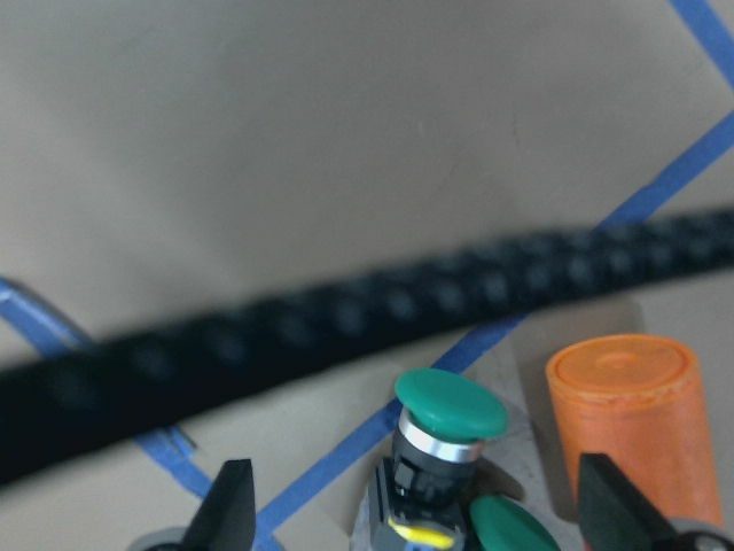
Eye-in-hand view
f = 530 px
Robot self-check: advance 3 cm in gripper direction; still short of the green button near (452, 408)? No
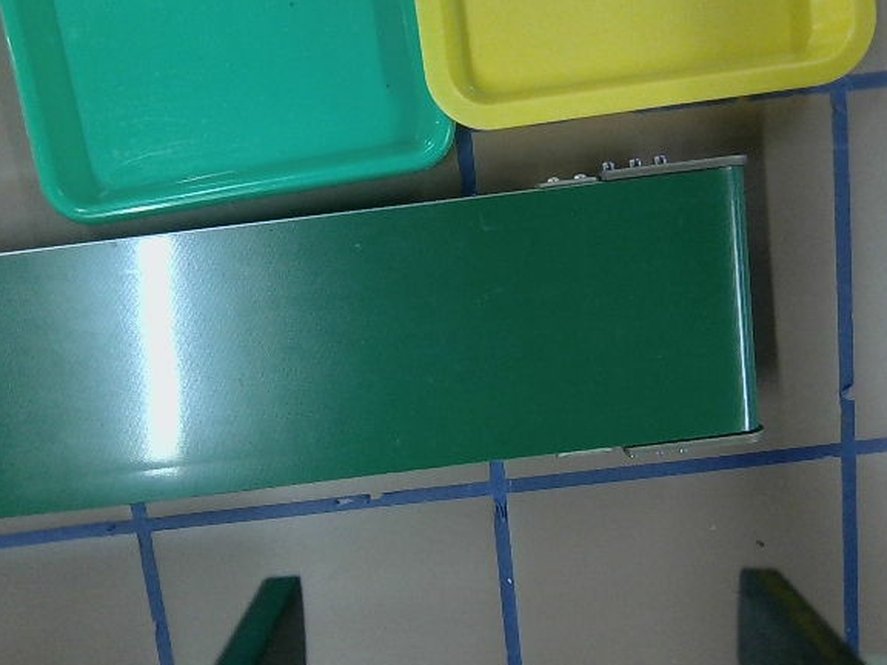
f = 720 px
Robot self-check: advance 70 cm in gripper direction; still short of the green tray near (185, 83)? No
